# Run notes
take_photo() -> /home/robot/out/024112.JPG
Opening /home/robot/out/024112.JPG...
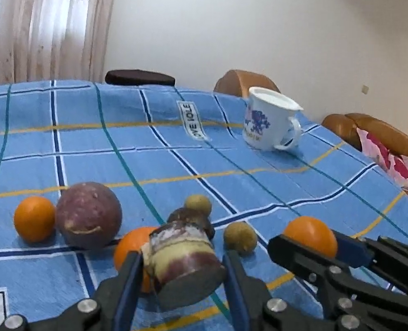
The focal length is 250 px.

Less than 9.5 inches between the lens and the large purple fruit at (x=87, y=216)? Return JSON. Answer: {"answer": true}
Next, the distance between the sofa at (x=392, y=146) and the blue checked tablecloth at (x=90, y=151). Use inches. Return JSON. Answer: {"answer_in": 111.7}
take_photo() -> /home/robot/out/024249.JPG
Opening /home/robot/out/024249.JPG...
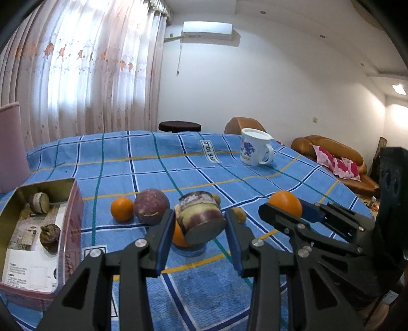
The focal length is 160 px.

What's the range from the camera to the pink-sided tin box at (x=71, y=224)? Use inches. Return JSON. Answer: {"answer_in": 5.2}
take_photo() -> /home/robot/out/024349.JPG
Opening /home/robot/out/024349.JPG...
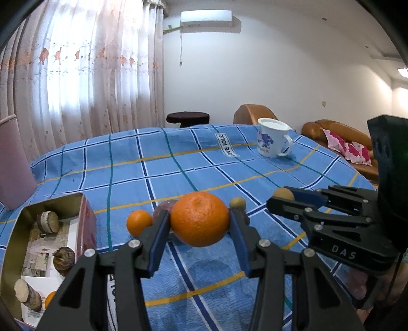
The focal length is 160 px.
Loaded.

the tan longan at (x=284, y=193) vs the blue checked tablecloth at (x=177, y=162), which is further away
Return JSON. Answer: {"answer": "blue checked tablecloth"}
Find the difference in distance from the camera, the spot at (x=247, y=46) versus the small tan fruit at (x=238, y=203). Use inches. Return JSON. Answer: {"answer_in": 60.0}
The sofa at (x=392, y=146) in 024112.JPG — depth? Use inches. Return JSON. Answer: {"answer_in": 84.2}
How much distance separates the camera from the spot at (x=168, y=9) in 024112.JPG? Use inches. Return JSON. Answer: {"answer_in": 84.4}
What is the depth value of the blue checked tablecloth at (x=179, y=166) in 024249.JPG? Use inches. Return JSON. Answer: {"answer_in": 15.3}
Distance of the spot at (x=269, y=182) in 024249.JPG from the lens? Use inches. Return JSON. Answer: {"answer_in": 14.2}
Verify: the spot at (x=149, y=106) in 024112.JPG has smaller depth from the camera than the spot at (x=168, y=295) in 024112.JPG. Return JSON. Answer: {"answer": false}
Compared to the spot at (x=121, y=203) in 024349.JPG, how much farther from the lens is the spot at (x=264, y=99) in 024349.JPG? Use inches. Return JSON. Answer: {"answer_in": 75.8}
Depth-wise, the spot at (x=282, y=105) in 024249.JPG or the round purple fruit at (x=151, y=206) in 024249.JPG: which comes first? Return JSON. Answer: {"answer": "round purple fruit at (x=151, y=206) in 024249.JPG"}
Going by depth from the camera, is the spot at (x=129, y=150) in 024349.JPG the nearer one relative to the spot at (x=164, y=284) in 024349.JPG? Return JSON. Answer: {"answer": false}
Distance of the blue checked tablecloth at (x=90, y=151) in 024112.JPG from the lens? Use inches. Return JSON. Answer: {"answer_in": 11.8}
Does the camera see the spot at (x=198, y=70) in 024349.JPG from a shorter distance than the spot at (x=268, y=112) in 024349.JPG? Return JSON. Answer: {"answer": false}
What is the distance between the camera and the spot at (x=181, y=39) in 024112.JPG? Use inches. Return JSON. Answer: {"answer_in": 89.9}
